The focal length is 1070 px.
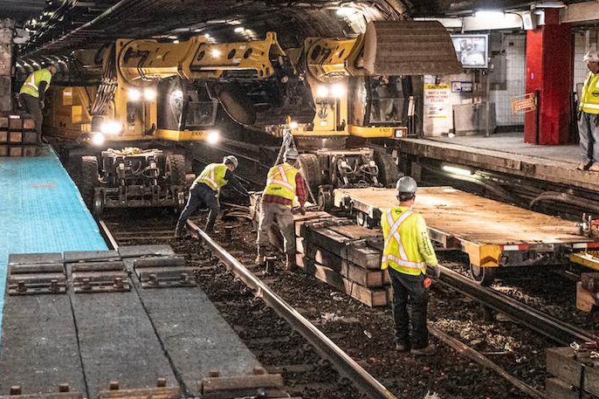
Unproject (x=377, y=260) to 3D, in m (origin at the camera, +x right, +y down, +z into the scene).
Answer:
(0.77, 0.60, 10.58)

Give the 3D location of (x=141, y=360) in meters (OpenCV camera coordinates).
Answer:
(-0.71, 0.72, 4.91)

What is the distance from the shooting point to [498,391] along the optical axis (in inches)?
316

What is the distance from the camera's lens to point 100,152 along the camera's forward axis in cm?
1923

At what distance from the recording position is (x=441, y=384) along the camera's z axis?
8239 mm

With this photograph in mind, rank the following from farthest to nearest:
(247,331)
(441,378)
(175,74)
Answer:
1. (175,74)
2. (247,331)
3. (441,378)

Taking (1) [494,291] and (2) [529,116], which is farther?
(2) [529,116]

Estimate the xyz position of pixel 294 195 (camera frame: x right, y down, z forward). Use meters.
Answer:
(-0.06, -0.05, 13.23)

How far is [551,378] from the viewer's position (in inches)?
280

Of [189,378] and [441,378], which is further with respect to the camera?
[441,378]

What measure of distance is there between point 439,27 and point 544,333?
20.4 feet

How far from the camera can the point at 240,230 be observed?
53.5 feet

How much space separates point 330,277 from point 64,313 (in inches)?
250

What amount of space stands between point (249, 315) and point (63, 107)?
19.8 m

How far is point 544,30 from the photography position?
19.5 m

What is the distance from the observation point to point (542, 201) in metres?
15.8

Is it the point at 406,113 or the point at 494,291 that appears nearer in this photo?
the point at 494,291

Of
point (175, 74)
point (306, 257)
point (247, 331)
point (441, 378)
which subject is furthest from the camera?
point (175, 74)

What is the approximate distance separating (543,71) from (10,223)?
1086 cm

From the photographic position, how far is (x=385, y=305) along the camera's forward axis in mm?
10742

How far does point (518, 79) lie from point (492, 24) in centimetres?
449

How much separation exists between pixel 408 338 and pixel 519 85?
15603 mm

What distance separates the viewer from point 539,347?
9.27m
